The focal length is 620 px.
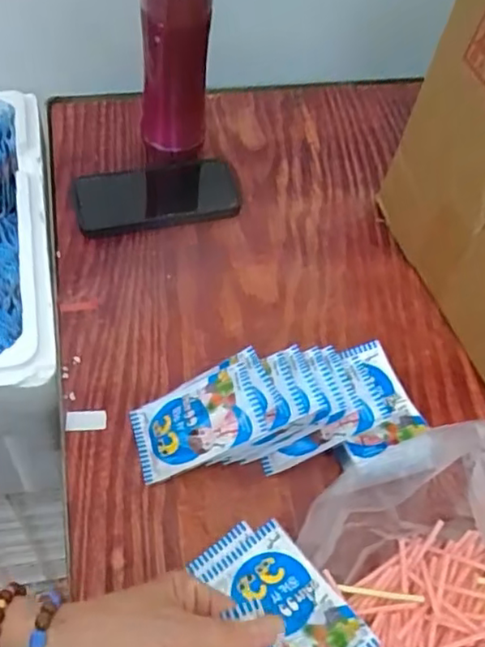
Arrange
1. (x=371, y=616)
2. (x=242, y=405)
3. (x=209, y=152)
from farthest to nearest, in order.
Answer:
(x=209, y=152)
(x=242, y=405)
(x=371, y=616)

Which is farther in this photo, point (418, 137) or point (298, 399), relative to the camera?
point (418, 137)

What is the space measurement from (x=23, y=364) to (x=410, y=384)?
0.332m

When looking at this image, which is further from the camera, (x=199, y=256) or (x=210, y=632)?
(x=199, y=256)

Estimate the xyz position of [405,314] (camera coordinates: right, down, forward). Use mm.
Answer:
(147, -6, 586)

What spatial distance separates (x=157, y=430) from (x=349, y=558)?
6.71 inches

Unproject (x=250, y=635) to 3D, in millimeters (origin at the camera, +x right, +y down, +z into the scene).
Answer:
(4, 168, 322)

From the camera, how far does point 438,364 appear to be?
561 millimetres

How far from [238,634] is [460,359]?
0.334 meters

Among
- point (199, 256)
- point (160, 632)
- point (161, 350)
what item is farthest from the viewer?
point (199, 256)

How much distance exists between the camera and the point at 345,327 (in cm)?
58.4

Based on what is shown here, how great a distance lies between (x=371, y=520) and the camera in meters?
0.436

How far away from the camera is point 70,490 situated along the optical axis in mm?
453

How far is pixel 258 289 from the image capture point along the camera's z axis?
591 mm

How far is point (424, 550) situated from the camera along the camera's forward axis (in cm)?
43.5

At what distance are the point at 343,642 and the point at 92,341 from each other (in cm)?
31.3

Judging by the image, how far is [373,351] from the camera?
1.726ft

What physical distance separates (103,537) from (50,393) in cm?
13.9

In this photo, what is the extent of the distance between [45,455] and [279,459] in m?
0.259

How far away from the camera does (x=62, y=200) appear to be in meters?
0.650

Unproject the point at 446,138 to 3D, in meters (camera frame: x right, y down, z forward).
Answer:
(0.168, -0.152, 0.551)

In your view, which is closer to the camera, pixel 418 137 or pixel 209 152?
pixel 418 137

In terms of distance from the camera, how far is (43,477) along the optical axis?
634mm
